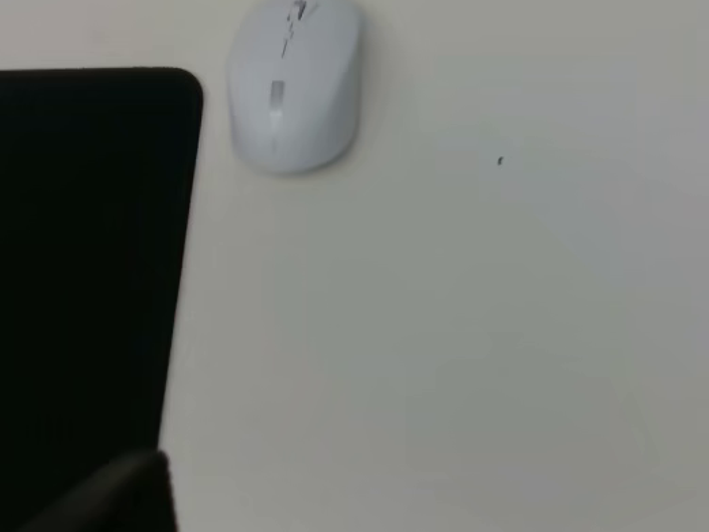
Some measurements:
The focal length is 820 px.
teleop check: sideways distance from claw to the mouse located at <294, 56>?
66 mm left
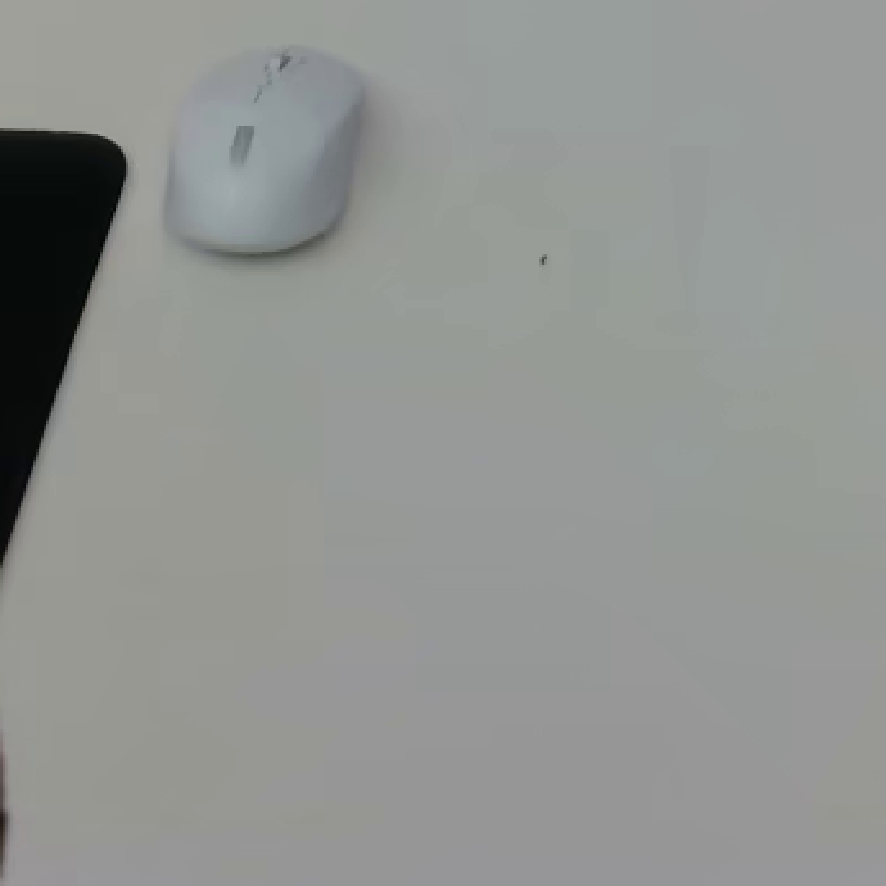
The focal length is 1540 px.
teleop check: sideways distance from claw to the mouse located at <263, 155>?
71 mm left
